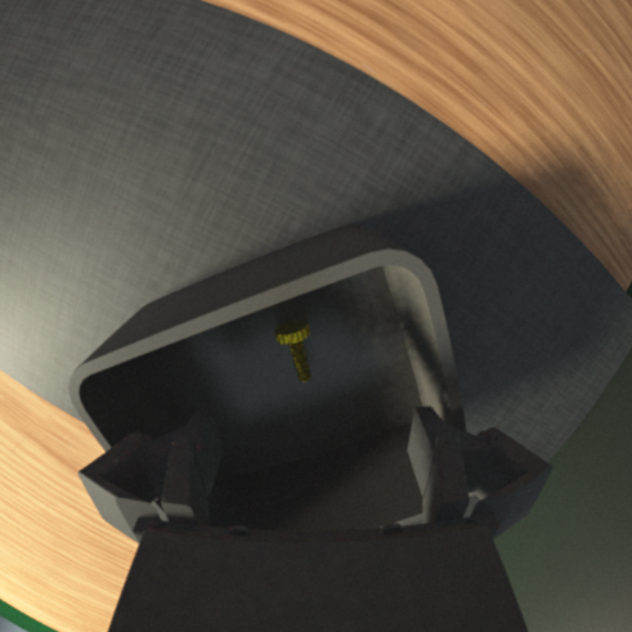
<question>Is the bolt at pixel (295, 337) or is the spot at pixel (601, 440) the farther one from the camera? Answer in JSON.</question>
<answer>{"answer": "spot at pixel (601, 440)"}</answer>
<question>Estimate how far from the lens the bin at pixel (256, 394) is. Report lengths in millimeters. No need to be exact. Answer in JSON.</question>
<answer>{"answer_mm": 167}</answer>
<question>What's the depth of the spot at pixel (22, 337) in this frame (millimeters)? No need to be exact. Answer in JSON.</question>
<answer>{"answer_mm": 153}</answer>
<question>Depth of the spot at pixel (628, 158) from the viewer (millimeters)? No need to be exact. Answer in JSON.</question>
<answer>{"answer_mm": 138}</answer>
